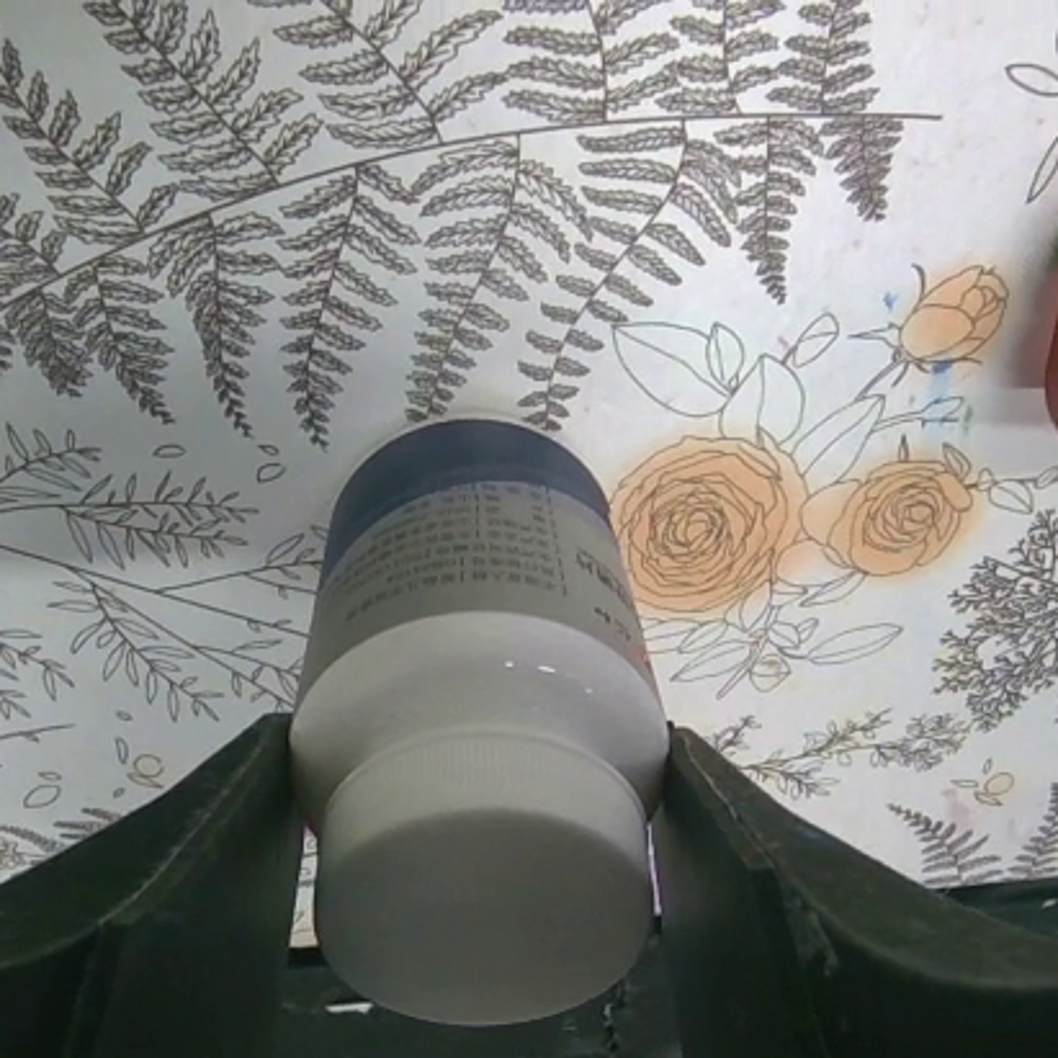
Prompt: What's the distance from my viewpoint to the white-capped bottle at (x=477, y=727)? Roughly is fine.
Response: approximately 12 cm

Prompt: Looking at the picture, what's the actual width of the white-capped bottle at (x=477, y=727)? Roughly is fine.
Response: approximately 5 cm

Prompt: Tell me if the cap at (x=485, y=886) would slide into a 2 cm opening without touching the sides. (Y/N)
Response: N

